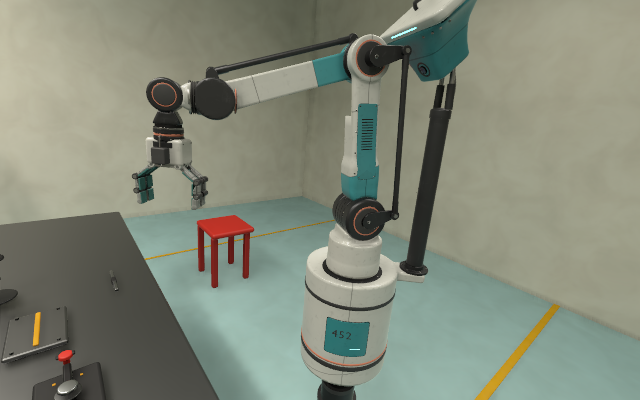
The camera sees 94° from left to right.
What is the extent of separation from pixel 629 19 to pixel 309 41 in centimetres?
385.6

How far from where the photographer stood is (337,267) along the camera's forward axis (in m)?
0.87

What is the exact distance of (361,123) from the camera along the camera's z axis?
2.555ft

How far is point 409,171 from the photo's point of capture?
12.679 ft

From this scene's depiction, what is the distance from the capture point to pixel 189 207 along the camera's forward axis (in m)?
4.39

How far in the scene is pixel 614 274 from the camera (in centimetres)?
248.8

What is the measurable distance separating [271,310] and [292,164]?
11.006ft

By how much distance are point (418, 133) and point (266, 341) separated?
2.90 metres

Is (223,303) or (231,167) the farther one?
(231,167)

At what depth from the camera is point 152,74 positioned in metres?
3.67

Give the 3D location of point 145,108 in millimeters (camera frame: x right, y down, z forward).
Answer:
(-2153, -1129, 3718)

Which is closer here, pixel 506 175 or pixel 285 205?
pixel 506 175

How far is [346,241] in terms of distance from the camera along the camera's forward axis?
0.85 metres

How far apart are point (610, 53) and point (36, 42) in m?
5.14

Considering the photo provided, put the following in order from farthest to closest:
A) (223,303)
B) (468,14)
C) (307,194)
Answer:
1. (307,194)
2. (223,303)
3. (468,14)

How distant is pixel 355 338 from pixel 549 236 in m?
2.80

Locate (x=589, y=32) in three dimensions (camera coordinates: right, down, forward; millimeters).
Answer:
(2186, -1358, 2444)

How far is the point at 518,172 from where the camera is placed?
9.631 ft

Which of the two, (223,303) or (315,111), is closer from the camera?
(223,303)

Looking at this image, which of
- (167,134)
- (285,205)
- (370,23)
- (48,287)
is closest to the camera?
(167,134)

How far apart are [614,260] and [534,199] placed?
2.426ft

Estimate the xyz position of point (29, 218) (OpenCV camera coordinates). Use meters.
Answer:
(-3.180, 0.203, 3.299)

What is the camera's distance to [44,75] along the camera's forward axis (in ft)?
10.11
